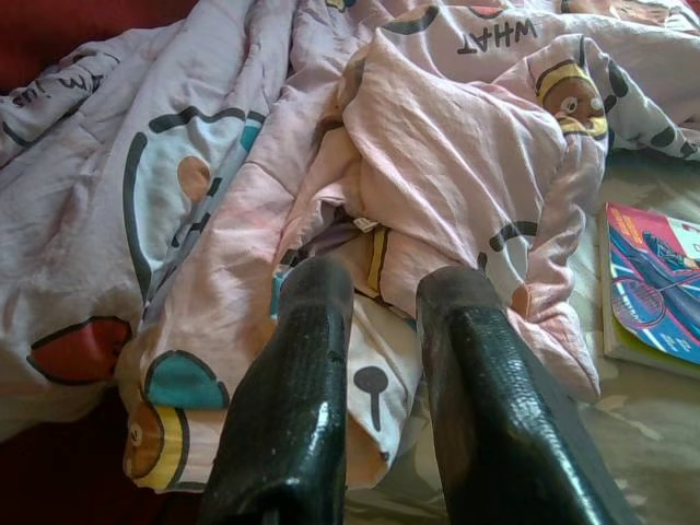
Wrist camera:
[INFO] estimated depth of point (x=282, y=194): 32.9 centimetres
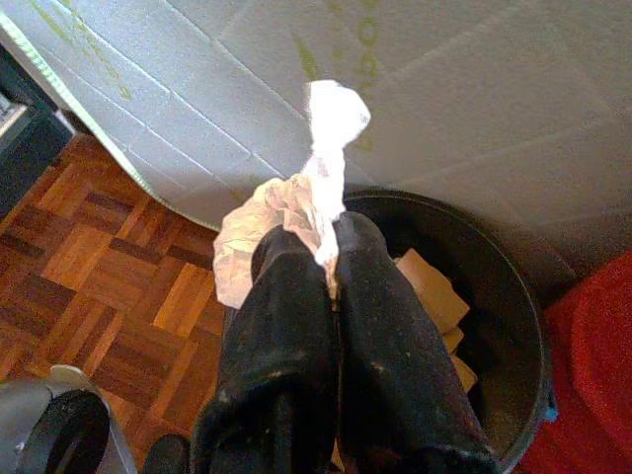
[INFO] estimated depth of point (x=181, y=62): 34.9 centimetres
